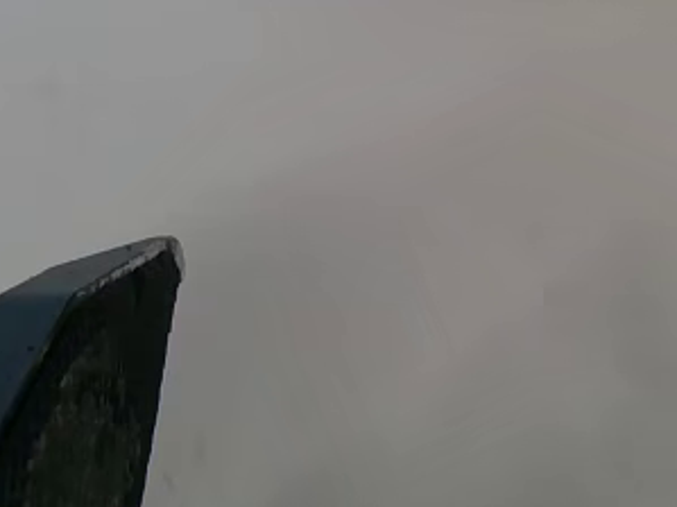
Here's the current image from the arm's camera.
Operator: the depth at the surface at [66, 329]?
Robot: Roughly 2.9 in.
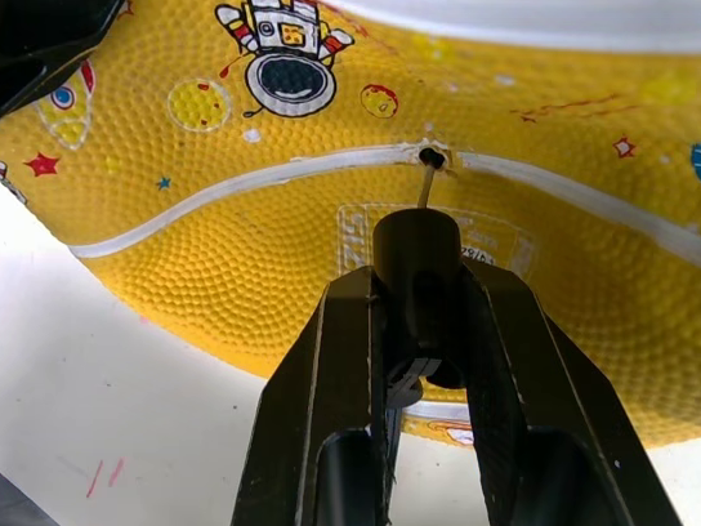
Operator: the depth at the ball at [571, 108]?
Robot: Roughly 2.8 in.
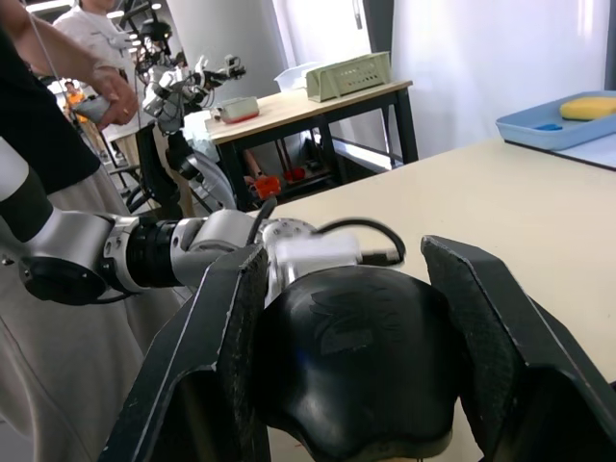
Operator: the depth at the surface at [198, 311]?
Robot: Roughly 2.6 in.
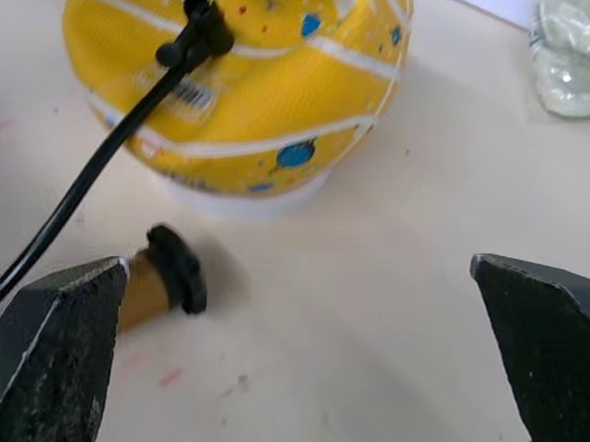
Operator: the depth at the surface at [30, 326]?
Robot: Roughly 2.5 in.
